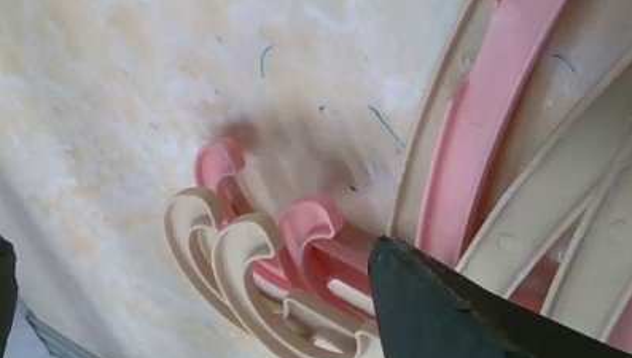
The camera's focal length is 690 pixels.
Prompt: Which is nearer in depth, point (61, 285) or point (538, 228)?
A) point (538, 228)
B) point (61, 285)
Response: A)

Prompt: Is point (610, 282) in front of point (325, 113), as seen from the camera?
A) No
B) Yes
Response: B)

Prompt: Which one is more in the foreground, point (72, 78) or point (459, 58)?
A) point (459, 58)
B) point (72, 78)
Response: A)

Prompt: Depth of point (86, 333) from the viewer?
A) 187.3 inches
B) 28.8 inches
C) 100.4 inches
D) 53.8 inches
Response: B)

